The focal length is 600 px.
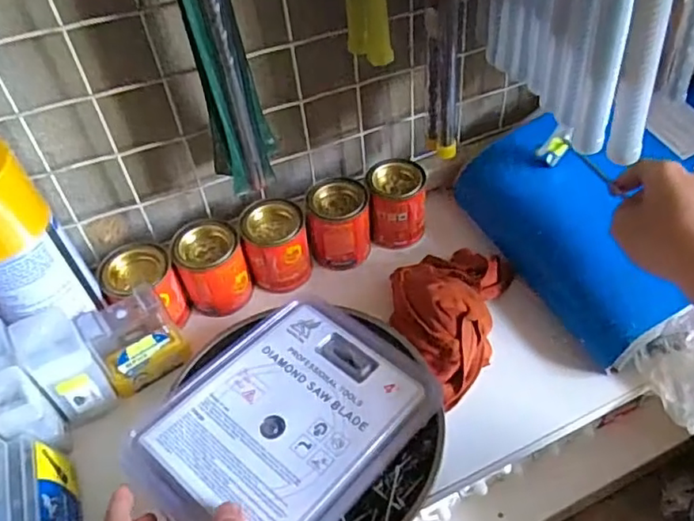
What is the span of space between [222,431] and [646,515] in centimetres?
58.5

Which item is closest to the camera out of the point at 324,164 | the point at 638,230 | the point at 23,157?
the point at 638,230

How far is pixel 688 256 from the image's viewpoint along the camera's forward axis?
0.340 m

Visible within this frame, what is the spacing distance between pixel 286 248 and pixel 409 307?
0.116 metres

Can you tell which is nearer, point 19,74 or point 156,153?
point 19,74

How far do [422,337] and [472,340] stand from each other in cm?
3.9

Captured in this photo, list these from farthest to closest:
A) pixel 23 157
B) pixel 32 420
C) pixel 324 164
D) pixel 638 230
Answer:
pixel 324 164, pixel 23 157, pixel 32 420, pixel 638 230

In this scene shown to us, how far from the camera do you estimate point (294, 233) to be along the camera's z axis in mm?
514

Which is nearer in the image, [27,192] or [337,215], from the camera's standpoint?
[27,192]

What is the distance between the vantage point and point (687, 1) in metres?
0.428

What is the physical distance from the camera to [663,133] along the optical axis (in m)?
0.538

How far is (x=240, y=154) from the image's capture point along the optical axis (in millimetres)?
451

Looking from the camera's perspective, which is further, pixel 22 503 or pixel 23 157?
pixel 23 157

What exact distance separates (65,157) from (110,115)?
50 millimetres

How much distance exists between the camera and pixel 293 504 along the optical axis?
0.362m

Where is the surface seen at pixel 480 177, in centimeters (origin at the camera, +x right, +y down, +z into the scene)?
(13.0, -8.0, 57.3)

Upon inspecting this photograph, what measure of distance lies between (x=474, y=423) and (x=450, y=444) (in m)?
0.025

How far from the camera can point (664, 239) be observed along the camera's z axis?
358mm

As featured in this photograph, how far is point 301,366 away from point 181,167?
0.224m

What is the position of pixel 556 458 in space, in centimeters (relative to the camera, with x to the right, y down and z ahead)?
(25.0, 23.7, 69.8)

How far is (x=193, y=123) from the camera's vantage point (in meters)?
0.502

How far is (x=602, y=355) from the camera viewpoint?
0.456m

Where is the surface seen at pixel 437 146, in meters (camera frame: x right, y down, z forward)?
(0.084, -0.106, 0.551)
